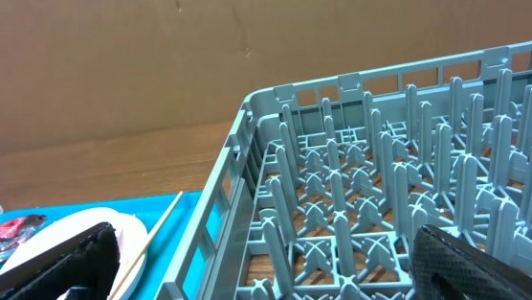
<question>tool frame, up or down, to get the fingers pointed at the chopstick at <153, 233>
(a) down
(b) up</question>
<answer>a</answer>
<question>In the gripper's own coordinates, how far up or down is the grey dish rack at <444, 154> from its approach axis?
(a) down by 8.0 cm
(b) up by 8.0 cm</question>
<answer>a</answer>
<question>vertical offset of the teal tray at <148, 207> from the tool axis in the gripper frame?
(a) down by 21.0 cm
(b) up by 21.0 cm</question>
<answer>a</answer>
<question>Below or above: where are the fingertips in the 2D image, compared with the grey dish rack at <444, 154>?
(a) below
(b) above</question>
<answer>a</answer>
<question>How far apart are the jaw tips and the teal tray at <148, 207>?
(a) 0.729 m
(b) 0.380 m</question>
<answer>b</answer>
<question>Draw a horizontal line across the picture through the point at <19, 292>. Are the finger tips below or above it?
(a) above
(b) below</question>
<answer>a</answer>
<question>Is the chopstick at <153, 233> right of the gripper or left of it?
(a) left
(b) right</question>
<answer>a</answer>
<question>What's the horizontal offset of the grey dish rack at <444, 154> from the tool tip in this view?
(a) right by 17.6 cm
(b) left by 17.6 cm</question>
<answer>a</answer>
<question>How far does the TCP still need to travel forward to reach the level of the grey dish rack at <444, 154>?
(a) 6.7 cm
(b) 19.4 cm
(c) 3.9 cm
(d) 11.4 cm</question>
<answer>b</answer>
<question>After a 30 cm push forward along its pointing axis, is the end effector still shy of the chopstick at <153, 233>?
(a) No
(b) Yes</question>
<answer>a</answer>
